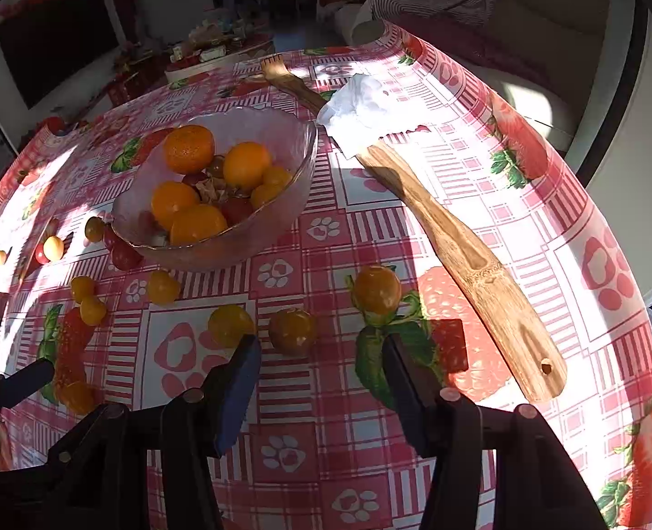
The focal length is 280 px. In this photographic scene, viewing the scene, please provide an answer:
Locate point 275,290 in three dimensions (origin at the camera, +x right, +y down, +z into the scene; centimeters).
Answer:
(-2.7, 1.4, 14.8)

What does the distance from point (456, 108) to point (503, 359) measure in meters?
0.224

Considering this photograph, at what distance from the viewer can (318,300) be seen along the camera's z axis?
143 mm

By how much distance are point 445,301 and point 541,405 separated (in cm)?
7.8

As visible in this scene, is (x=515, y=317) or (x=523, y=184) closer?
(x=515, y=317)

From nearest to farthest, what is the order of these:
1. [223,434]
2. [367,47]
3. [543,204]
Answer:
[223,434]
[543,204]
[367,47]

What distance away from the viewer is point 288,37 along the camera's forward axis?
91.54 inches

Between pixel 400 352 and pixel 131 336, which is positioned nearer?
pixel 400 352

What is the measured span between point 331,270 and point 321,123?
0.124 m

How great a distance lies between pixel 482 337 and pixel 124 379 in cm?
19.9

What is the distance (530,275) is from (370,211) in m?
0.109

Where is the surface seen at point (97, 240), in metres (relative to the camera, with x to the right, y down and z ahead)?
(-0.196, -0.022, 0.181)

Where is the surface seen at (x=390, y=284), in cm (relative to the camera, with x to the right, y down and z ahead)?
(2.9, 0.9, 12.5)

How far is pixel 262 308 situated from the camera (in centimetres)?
14.3

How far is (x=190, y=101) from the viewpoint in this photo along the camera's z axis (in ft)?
1.052

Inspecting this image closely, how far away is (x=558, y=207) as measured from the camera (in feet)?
0.431

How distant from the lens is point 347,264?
0.154 m

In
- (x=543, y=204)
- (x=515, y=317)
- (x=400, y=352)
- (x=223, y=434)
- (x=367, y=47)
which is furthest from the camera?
(x=367, y=47)

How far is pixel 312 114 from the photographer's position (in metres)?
0.250

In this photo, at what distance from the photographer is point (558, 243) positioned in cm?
13.0

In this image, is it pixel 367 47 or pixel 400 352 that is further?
pixel 367 47

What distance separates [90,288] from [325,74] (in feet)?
1.185

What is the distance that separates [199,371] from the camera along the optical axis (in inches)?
4.94
